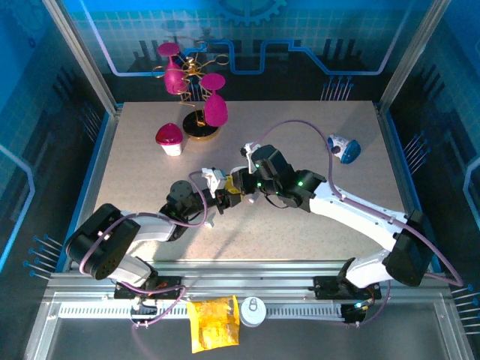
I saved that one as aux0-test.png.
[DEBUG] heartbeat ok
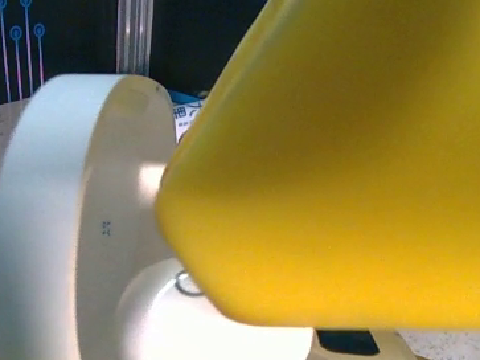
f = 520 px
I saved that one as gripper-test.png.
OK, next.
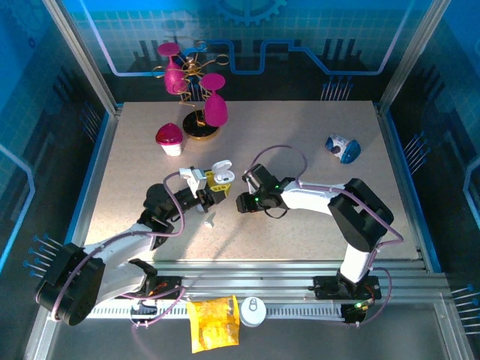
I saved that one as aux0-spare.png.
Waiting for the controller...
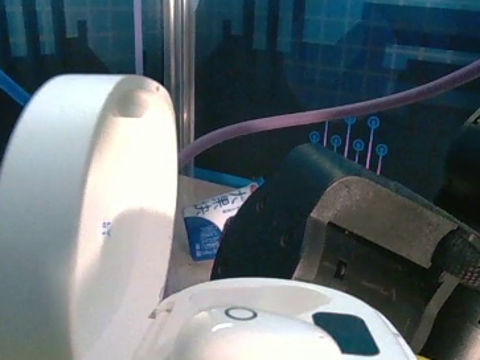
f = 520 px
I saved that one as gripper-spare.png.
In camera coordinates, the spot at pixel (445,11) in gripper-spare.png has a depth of 67 cm.
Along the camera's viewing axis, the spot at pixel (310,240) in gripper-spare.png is 15 cm out.
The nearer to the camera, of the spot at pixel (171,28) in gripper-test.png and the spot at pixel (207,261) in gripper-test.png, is the spot at pixel (207,261) in gripper-test.png.
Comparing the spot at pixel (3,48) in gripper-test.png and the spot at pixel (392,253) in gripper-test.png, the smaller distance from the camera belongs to the spot at pixel (392,253) in gripper-test.png.
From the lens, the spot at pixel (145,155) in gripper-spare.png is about 9 cm away.
